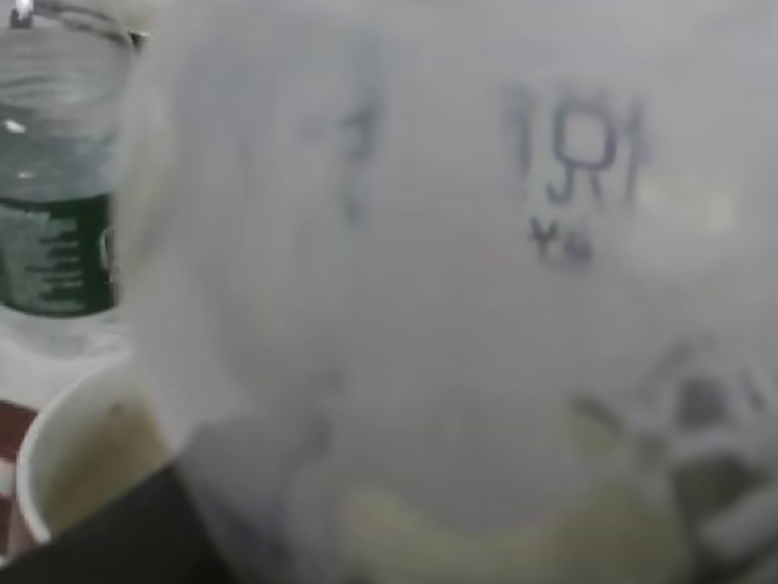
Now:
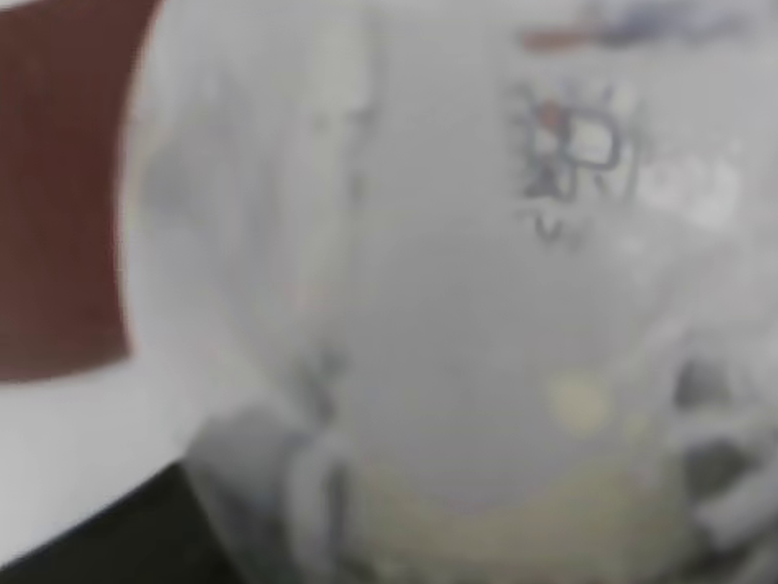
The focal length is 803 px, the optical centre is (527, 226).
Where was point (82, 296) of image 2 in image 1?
out of view
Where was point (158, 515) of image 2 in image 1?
on the gripper
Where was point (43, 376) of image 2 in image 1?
out of view
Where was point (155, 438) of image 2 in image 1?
out of view
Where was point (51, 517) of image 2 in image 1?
out of view
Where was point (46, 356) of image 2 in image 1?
out of view
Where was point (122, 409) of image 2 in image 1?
out of view
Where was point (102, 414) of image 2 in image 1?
out of view
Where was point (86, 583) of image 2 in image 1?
on the gripper
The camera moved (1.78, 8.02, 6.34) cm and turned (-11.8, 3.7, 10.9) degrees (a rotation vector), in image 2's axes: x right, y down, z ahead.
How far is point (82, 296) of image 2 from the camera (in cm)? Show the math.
Match in image 1: out of view, so can't triangulate
Depth by eye: about 14.4 cm
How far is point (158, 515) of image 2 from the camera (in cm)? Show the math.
Match in image 1: it moves with the camera, so can't triangulate
Depth by eye: about 7.5 cm
